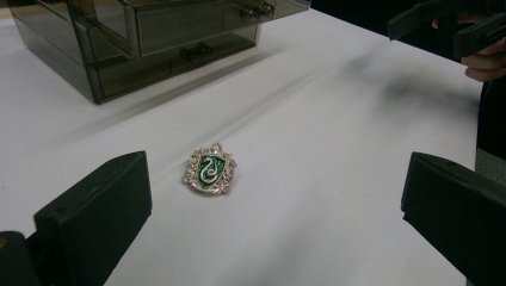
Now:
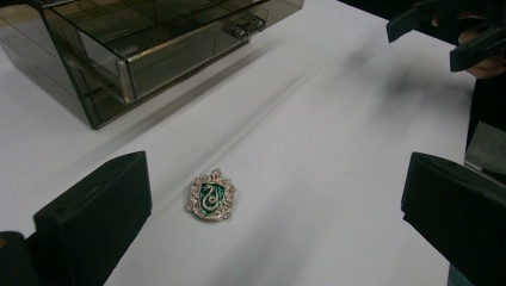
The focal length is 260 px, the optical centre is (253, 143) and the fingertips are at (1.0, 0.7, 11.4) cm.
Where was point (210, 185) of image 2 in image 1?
[209, 158]
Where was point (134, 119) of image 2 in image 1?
[137, 99]
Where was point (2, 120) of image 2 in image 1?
[6, 90]
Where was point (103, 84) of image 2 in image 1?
[109, 42]
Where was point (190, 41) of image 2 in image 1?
[198, 7]
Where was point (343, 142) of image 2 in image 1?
[345, 135]
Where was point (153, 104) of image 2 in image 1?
[158, 87]
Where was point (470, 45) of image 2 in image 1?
[474, 29]
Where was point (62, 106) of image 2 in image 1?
[68, 83]
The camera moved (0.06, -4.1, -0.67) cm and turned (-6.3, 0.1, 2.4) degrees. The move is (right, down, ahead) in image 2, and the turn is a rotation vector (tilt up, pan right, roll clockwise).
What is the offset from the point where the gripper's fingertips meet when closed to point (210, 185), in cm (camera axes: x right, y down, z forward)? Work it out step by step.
Same point in image 1: (209, 158)
Lens distortion: small
With the camera's turn undone = (209, 158) rotated by (6.3, -0.1, -2.4) degrees = (209, 131)
Parallax in y = 131 − 185 = -54 px
Pixels from centre = 131 − 143 = -12 px
Depth = (focal length × move down − pixels from centre × move ahead) ÷ parallax = (260 × (-4.1) − (-12) × (-0.67)) ÷ (-54) = (-1066 − 8.04) ÷ (-54) = -1074.04 ÷ (-54) = 19.9 cm
Right of the camera = (x − centre x) × depth ÷ focal length = (210 − 253) × 19.9 ÷ 260 = -3.3 cm
Down from the camera = (y − centre y) × depth ÷ focal length = (185 − 143) × 19.9 ÷ 260 = 3.2 cm
From the fingertips = (right, down, depth) − fingertips = (-3.3, 3.2, 19.9) − (1.0, 0.7, 11.4) = (-4.3, 2.5, 8.5) cm
Between the fingers? no
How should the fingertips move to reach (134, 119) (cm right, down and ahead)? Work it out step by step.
Same point in image 1: (137, 99)
Lens distortion: small
With the camera's turn undone = (137, 99) rotated by (6.3, -0.1, -2.4) degrees = (131, 74)
Parallax in y = 74 − 119 = -45 px
Pixels from centre = 74 − 143 = -69 px
Depth = (focal length × move down − pixels from centre × move ahead) ÷ parallax = (260 × (-4.1) − (-69) × (-0.67)) ÷ (-45) = (-1066 − 46.23) ÷ (-45) = -1112.23 ÷ (-45) = 24.7 cm
Right of the camera = (x − centre x) × depth ÷ focal length = (134 − 253) × 24.7 ÷ 260 = -11.3 cm
Down from the camera = (y − centre y) × depth ÷ focal length = (119 − 143) × 24.7 ÷ 260 = -2.3 cm
From the fingertips = (right, down, depth) − fingertips = (-11.3, -2.3, 24.7) − (1.0, 0.7, 11.4) = (-12.3, -3.0, 13.3) cm
Between the fingers? no
